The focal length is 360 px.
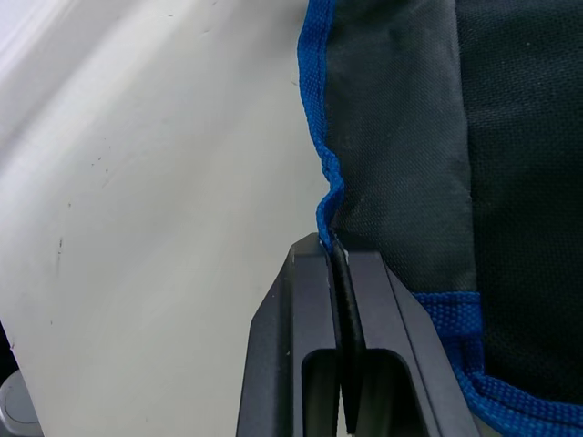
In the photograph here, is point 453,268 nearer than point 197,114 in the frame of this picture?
Yes

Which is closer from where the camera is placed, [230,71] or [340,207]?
[340,207]

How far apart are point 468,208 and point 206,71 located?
0.130 meters

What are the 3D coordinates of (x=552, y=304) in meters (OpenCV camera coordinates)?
(0.060, 0.020, 0.080)

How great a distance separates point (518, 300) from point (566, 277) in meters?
0.012

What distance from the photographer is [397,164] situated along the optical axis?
103mm

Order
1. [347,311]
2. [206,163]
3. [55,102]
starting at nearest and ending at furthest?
[347,311] < [206,163] < [55,102]

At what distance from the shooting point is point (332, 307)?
0.065m

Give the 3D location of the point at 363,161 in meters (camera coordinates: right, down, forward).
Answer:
(0.022, -0.017, 0.108)

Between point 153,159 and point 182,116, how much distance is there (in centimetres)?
2.4

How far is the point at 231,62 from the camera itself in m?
0.158

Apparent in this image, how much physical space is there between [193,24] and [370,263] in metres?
0.168

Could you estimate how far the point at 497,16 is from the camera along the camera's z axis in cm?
10.7

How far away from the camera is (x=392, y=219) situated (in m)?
0.098

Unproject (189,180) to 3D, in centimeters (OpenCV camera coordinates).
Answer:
(-4.1, -1.5, 14.6)

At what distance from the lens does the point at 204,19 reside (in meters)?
0.179

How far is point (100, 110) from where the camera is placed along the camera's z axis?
197mm

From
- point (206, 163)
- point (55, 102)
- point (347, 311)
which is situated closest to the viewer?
point (347, 311)

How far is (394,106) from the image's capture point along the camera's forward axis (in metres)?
0.111

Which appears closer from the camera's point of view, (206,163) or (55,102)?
(206,163)

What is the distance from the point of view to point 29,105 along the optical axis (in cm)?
23.2

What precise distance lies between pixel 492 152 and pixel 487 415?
2.57 inches

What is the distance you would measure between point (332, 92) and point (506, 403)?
9.9 centimetres
